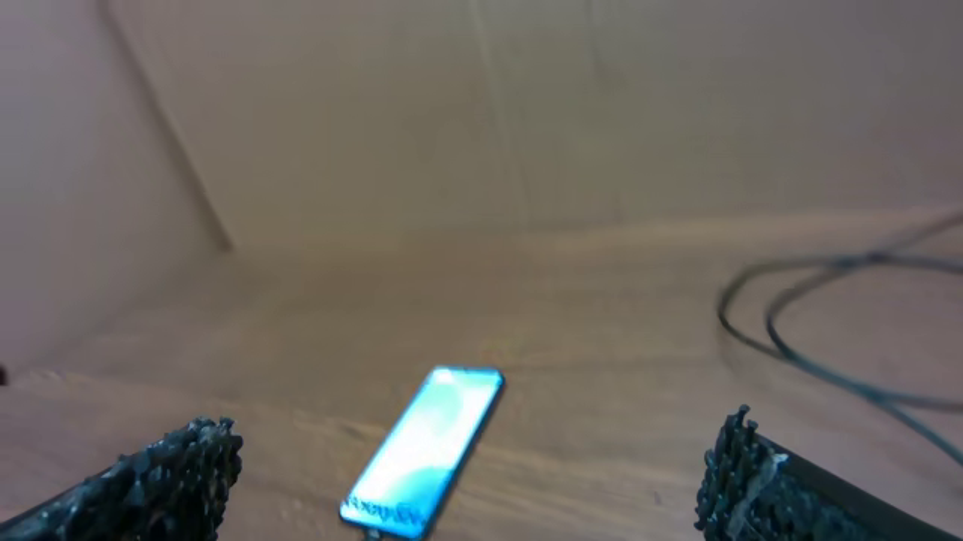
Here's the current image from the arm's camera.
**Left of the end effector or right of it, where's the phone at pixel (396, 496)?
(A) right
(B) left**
(B) left

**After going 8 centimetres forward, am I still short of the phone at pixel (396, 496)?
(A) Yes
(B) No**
(A) Yes

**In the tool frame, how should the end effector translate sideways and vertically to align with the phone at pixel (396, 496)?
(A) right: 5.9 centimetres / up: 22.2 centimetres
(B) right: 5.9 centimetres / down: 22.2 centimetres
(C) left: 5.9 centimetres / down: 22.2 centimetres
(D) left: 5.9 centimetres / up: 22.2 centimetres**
(C) left: 5.9 centimetres / down: 22.2 centimetres

